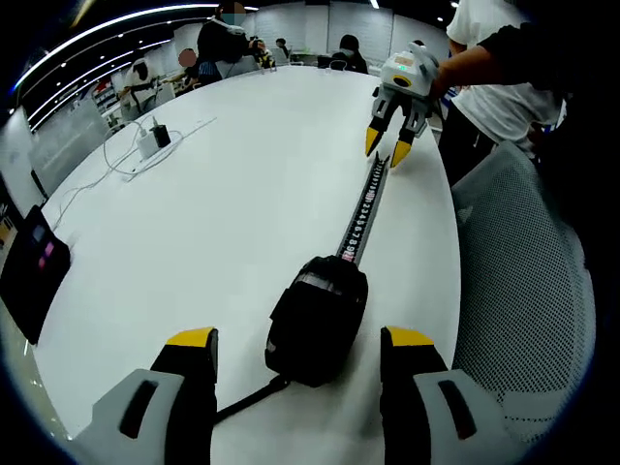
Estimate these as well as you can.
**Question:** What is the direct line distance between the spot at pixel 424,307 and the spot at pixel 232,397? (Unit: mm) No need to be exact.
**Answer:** About 204mm, straight-line.

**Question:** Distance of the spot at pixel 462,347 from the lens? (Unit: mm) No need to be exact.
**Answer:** 159mm from the camera.

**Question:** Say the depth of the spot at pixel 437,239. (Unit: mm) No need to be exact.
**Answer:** Roughly 236mm.

